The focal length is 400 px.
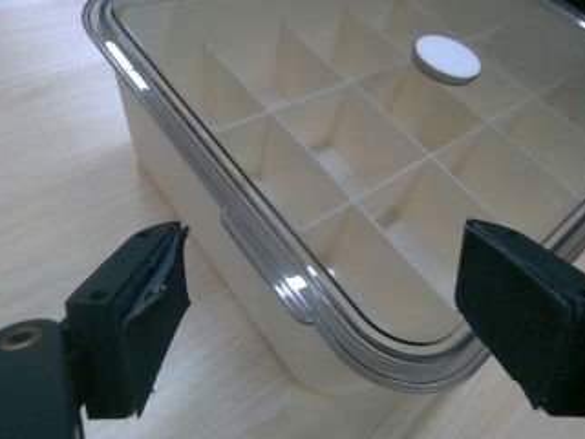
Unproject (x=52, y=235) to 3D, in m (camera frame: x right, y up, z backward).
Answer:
(-0.117, -0.008, -0.190)

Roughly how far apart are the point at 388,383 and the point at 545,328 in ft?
0.149

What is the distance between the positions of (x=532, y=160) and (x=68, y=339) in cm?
24.0

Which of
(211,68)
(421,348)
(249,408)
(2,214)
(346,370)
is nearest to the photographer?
(421,348)

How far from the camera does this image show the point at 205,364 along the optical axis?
6.83 inches

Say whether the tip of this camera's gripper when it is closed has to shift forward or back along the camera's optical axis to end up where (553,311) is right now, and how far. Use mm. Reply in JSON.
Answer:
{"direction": "back", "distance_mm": 46}

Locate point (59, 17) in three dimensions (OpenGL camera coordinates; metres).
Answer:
(-0.167, 0.145, -0.278)

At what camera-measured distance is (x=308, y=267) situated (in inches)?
4.43

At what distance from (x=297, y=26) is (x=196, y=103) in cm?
8.3

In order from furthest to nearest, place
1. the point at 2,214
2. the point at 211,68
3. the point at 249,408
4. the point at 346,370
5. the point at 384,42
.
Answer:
the point at 384,42, the point at 211,68, the point at 2,214, the point at 249,408, the point at 346,370

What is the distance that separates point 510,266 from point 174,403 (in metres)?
0.141

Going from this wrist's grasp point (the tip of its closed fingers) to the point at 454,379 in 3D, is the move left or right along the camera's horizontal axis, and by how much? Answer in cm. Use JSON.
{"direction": "right", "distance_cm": 3.6}

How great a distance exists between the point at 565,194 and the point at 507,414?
0.387 feet

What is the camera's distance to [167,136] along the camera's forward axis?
13.5 centimetres

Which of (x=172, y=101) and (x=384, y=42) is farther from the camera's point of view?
(x=384, y=42)

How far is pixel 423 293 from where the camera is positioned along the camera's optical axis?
0.166 m

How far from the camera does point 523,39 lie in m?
0.296

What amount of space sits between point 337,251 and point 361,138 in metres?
0.077

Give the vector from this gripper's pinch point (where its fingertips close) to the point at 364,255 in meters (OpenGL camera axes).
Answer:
(0.026, -0.009, -0.072)

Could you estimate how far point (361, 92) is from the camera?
0.732 ft

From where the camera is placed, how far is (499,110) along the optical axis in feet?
0.912

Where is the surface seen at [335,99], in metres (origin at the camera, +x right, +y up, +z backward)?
(0.025, 0.069, -0.228)

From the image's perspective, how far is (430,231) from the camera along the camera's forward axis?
22.7 cm

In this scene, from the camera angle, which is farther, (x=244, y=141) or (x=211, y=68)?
(x=211, y=68)

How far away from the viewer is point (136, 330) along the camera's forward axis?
0.069 meters

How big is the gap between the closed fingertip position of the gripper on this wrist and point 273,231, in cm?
1.4

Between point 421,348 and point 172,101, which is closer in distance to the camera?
point 421,348
